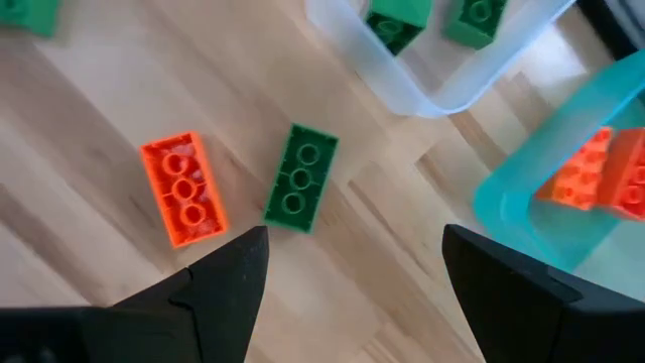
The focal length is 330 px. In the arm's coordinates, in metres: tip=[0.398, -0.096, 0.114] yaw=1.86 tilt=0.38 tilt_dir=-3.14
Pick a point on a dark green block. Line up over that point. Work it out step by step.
Dark green block: pixel (300, 175)
Spot straight below the gripper: (323, 209)
Error right in the picture ≈ -0.016 m
Error up in the picture ≈ 0.023 m
Picture right, in the arm's axes = (cos(yaw), sin(yaw)) = (cos(1.86), sin(1.86)) = (-0.285, 0.958)
Picture up, in the arm's axes = (-sin(yaw), cos(yaw)) = (-0.958, -0.285)
Move = error right × picture right + error up × picture up = -0.016 × (-0.285, 0.958) + 0.023 × (-0.958, -0.285) = (-0.017, -0.022) m
New position = tip + move = (0.398, -0.096) + (-0.017, -0.022) = (0.381, -0.118) m
Distance to move = √((-0.017)² + (-0.022)²) = 0.028 m
Lined up to begin with (within 0.02 m)? 0.028 ≥ 0.02, so no
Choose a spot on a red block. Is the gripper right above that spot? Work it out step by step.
Red block: pixel (183, 189)
Spot straight below the gripper: (323, 209)
Error right in the picture ≈ -0.088 m
Error up in the picture ≈ 0.014 m
Picture right, in the arm's axes = (cos(yaw), sin(yaw)) = (cos(1.86), sin(1.86)) = (-0.285, 0.958)
Picture up, in the arm's axes = (-sin(yaw), cos(yaw)) = (-0.958, -0.285)
Move = error right × picture right + error up × picture up = -0.088 × (-0.285, 0.958) + 0.014 × (-0.958, -0.285) = (0.012, -0.088) m
New position = tip + move = (0.398, -0.096) + (0.012, -0.088) = (0.410, -0.184) m
Distance to move = √(0.012² + (-0.088)²) = 0.089 m
Lined up (within 0.02 m)? 0.089 ≥ 0.02, so no
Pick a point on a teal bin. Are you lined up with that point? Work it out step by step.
Teal bin: pixel (524, 203)
Spot straight below the gripper: (323, 209)
Error right in the picture ≈ 0.112 m
Error up in the picture ≈ 0.006 m
Picture right, in the arm's axes = (cos(yaw), sin(yaw)) = (cos(1.86), sin(1.86)) = (-0.285, 0.958)
Picture up, in the arm's axes = (-sin(yaw), cos(yaw)) = (-0.958, -0.285)
Move = error right × picture right + error up × picture up = 0.112 × (-0.285, 0.958) + 0.006 × (-0.958, -0.285) = (-0.038, 0.106) m
New position = tip + move = (0.398, -0.096) + (-0.038, 0.106) = (0.360, 0.010) m
Distance to move = √((-0.038)² + 0.106²) = 0.113 m
Lined up (within 0.02 m)? 0.113 ≥ 0.02, so no
